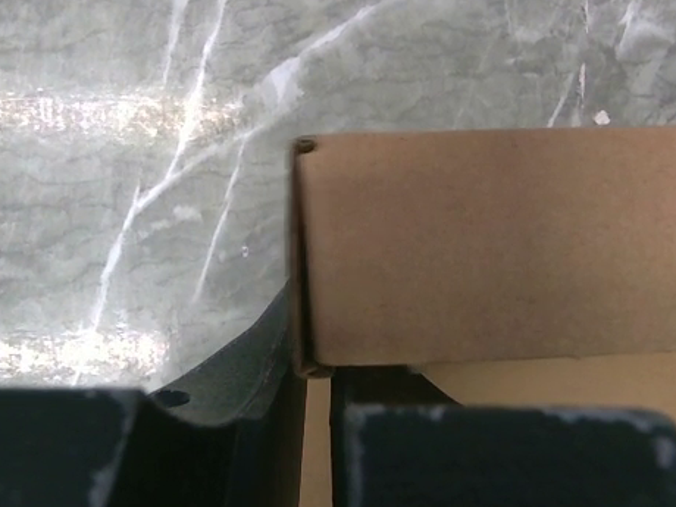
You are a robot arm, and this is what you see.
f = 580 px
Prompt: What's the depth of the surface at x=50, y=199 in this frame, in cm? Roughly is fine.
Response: Around 19 cm.

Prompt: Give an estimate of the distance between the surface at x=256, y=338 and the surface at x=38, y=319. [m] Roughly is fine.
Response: It's about 0.13 m.

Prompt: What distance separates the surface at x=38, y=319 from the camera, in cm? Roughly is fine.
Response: Roughly 19 cm.

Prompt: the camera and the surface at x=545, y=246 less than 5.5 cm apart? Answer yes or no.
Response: no

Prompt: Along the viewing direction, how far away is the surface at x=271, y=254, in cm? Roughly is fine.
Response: Somewhere near 20 cm.

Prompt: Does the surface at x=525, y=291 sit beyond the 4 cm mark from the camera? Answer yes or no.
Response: yes

